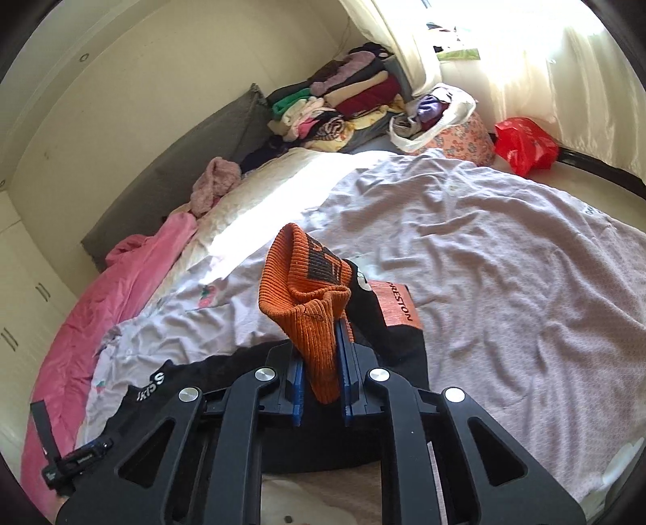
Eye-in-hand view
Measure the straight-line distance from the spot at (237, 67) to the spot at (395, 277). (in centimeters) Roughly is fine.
242 centimeters
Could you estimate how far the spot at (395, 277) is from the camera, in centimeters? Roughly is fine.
26 centimeters
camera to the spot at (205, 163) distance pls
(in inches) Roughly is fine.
67 inches
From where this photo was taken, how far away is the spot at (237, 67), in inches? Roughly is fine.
64 inches
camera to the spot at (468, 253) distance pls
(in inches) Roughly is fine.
9 inches
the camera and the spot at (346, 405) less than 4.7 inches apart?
yes
